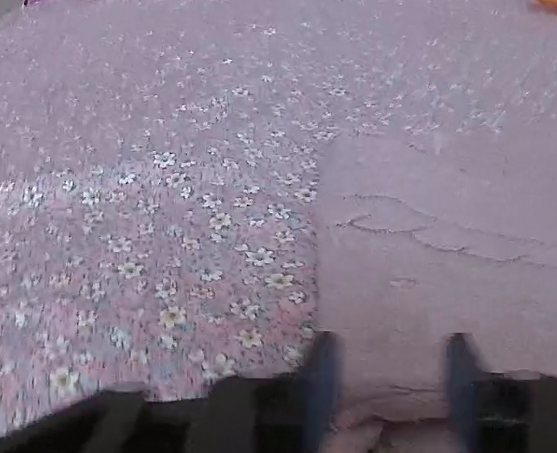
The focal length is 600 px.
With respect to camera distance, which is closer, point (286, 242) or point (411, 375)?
point (411, 375)

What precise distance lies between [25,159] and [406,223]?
25.8cm

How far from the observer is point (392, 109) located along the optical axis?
396 millimetres

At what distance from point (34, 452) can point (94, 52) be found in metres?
0.557

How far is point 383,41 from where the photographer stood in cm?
53.0

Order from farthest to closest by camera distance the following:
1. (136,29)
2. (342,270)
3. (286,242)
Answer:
(136,29)
(286,242)
(342,270)

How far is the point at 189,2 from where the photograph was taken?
2.372 feet

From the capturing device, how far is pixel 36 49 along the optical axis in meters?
0.617

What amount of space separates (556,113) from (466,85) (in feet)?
0.245

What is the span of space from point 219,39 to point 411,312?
42.4 centimetres

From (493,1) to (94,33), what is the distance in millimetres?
472

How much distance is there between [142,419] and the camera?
0.302ft

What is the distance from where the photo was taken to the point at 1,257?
0.937 ft

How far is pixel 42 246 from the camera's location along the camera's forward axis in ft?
0.948

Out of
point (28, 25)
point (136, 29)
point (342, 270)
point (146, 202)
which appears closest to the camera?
point (342, 270)

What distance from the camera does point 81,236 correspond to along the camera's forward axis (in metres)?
0.294

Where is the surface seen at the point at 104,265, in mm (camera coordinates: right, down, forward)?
(-80, 18, 272)

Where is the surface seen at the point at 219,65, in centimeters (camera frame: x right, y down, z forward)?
(-5.2, -13.3, 49.5)

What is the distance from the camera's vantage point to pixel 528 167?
30.6 centimetres

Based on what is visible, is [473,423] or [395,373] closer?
[473,423]

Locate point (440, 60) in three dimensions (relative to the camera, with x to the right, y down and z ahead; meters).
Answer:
(0.131, -0.138, 0.479)

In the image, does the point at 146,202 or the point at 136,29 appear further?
the point at 136,29

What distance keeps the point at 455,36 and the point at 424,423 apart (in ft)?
1.470
